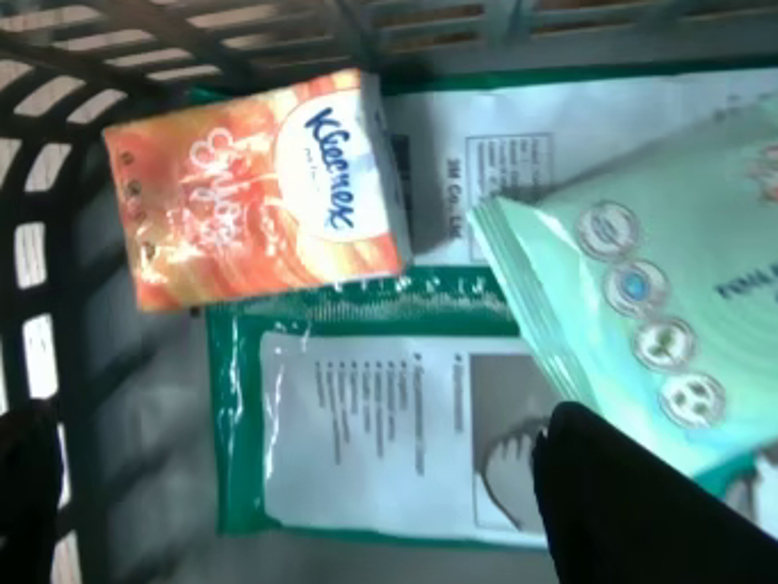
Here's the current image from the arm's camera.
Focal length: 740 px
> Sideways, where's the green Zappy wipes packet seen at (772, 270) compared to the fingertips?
My estimate is 11.2 cm to the right.
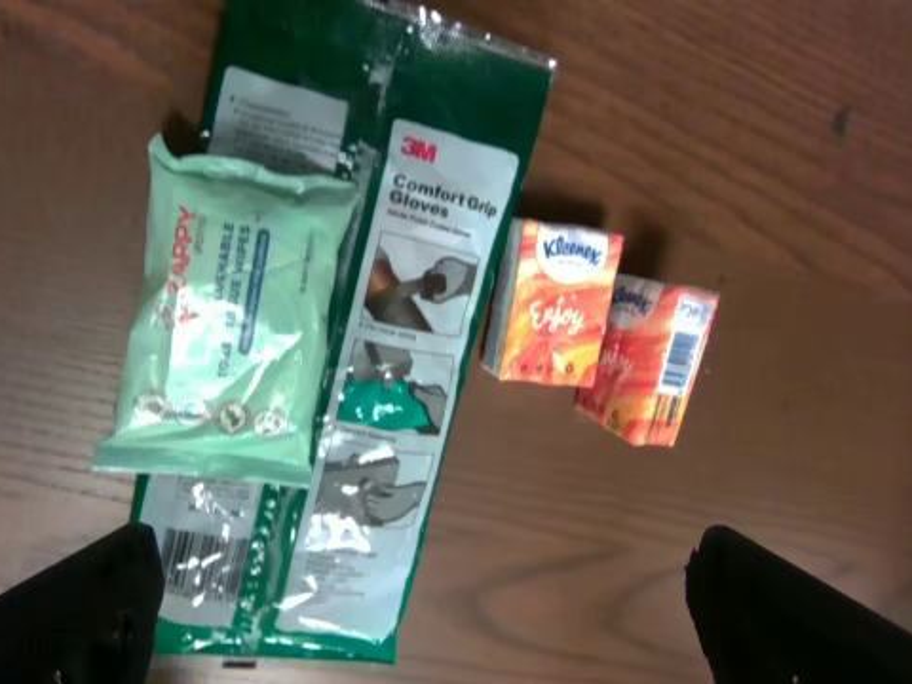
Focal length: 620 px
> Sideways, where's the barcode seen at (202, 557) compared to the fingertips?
My estimate is 9.7 cm to the left.
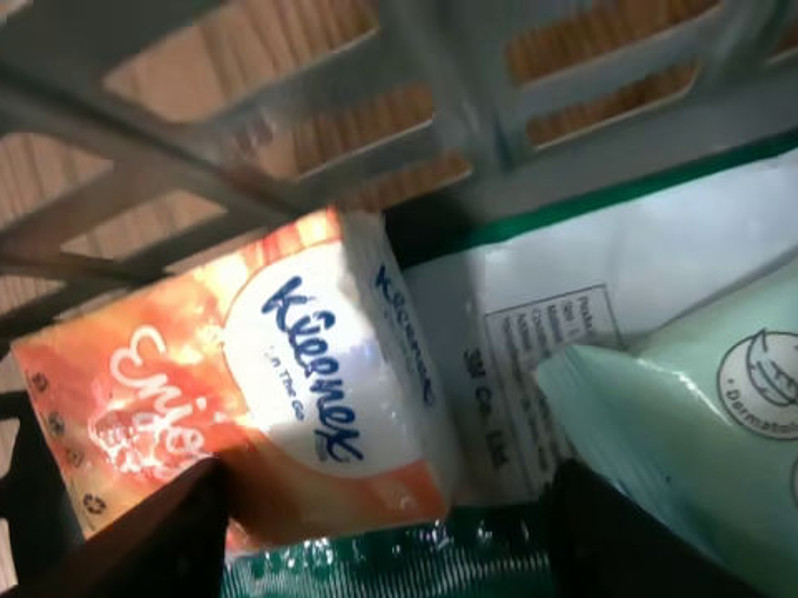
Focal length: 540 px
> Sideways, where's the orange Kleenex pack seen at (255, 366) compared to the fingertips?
My estimate is 1.9 cm to the left.
